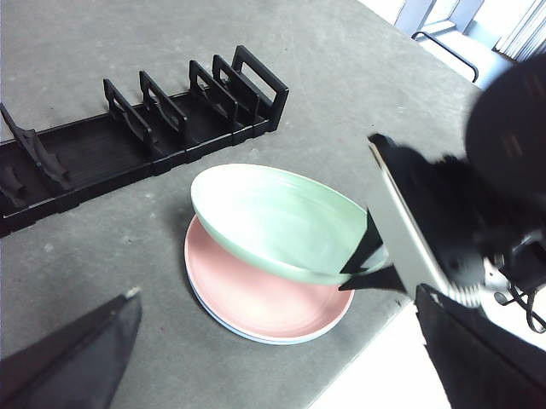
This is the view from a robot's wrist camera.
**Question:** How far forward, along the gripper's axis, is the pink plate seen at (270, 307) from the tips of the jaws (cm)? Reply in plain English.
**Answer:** The gripper's remaining advance to be level with the pink plate seen at (270, 307) is 25.4cm.

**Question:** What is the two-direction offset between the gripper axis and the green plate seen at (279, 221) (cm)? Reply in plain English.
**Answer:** To line the gripper up with the green plate seen at (279, 221) in its own frame, it should move 0.1cm left and 9.2cm down.

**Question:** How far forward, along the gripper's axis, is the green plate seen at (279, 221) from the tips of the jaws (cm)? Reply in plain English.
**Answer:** The gripper's remaining advance to be level with the green plate seen at (279, 221) is 28.0cm.

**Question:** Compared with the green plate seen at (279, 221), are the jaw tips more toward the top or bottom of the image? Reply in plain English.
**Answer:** The jaw tips are nearer the bottom of the image than the green plate seen at (279, 221).

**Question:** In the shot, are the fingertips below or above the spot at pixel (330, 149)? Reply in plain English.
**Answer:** The fingertips appear below the spot at pixel (330, 149) in the shot.

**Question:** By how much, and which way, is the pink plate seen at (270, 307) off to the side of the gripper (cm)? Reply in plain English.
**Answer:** Laterally, the pink plate seen at (270, 307) lies away from the gripper tips by 1.1cm left.

